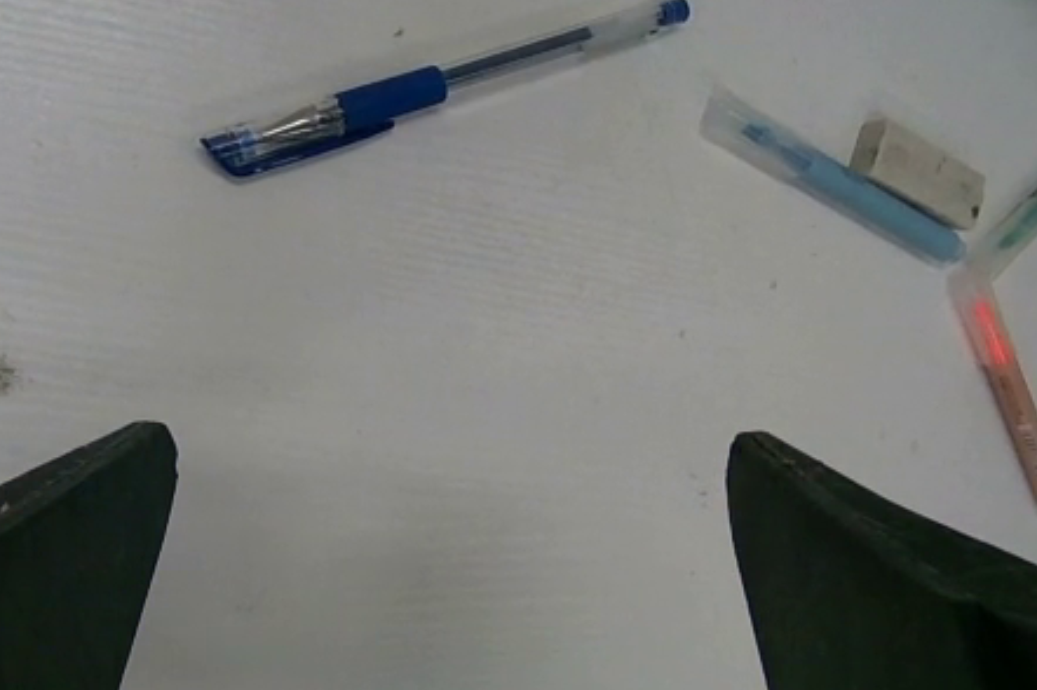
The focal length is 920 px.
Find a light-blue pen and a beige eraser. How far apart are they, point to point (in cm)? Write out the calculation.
Light-blue pen: at (747, 132), depth ≈ 29.1 cm
Beige eraser: at (897, 160), depth ≈ 30.8 cm
Offset across the image ≈ 5.6 cm
Depth offset = 30.8 - 29.1 = 1.7 cm
Straight-line distance = √(offset across the image² + depth offset²) = √(5.6² + 1.7²) = 5.9 cm
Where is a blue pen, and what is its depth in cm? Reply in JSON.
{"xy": [350, 116], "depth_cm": 23.7}
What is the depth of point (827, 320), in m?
0.317
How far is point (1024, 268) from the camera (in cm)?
35.3
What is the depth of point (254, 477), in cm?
24.4
